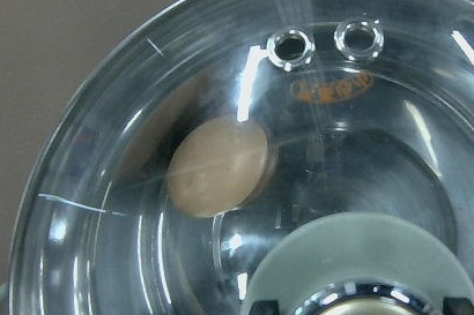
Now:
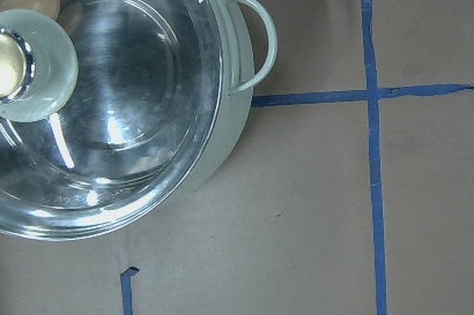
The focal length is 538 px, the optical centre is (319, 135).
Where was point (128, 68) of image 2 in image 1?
hidden
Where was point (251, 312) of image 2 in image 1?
out of view
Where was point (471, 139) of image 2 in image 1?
out of view
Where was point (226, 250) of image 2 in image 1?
out of view
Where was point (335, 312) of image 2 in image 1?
out of view
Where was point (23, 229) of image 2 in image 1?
out of view
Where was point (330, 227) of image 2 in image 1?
out of view
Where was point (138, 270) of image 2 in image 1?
out of view
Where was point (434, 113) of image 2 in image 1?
out of view
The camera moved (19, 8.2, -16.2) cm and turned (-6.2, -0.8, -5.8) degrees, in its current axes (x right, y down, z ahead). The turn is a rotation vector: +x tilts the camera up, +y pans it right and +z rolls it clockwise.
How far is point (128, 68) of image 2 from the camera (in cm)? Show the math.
Same point in image 1: hidden, so can't triangulate
Estimated depth ≈ 46.0 cm
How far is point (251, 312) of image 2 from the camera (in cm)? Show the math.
Same point in image 1: out of view, so can't triangulate
Estimated depth ≈ 52.3 cm
